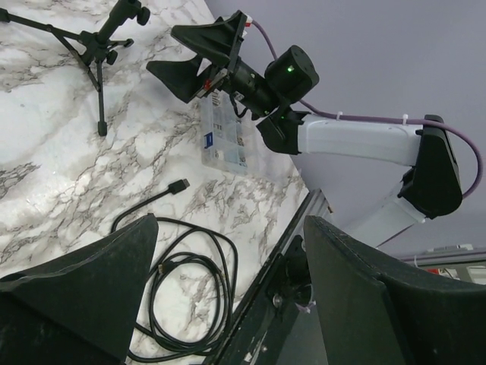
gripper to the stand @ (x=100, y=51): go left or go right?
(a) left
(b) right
(a)
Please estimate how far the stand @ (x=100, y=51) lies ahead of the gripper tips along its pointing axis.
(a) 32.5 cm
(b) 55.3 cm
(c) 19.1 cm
(a)
